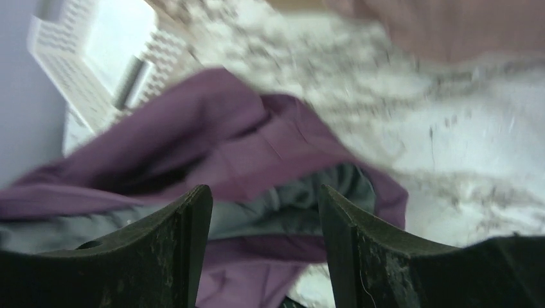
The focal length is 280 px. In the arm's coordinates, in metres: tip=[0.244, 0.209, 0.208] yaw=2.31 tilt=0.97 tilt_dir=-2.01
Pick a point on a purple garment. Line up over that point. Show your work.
Purple garment: pixel (241, 141)
Going straight down, the gripper lands at: (338, 174)
Offset right in the picture ≈ -0.106 m
Offset up in the picture ≈ 0.035 m
Picture right, in the arm's axes = (cos(yaw), sin(yaw)) = (cos(2.31), sin(2.31)) = (-0.674, 0.739)
Picture up, in the arm's axes = (-sin(yaw), cos(yaw)) = (-0.739, -0.674)
Move = offset right × picture right + offset up × picture up = -0.106 × (-0.674, 0.739) + 0.035 × (-0.739, -0.674) = (0.046, -0.102) m
New position = tip + move = (0.244, 0.209) + (0.046, -0.102) = (0.290, 0.107) m
Distance to move = √(0.046² + (-0.102)²) = 0.112 m
Lined up before the move (within 0.02 m)? 0.112 ≥ 0.02, so no
